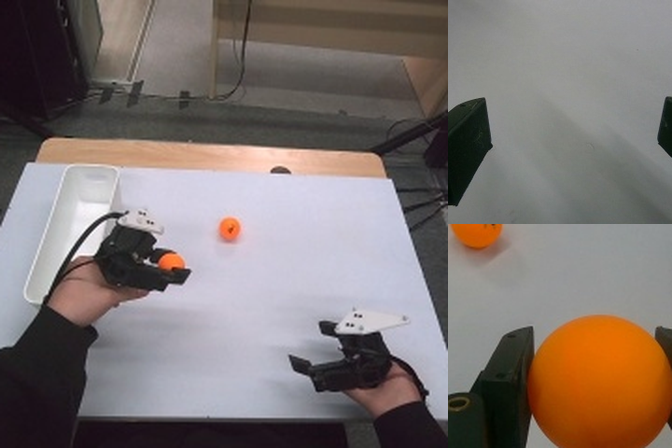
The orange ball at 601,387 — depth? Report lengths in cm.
7.6 cm
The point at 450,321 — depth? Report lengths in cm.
22.3 cm
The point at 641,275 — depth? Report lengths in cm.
27.3 cm
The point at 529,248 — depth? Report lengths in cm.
26.5 cm
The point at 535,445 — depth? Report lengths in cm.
19.3 cm
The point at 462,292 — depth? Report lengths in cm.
23.6 cm
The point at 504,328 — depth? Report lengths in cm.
22.8 cm
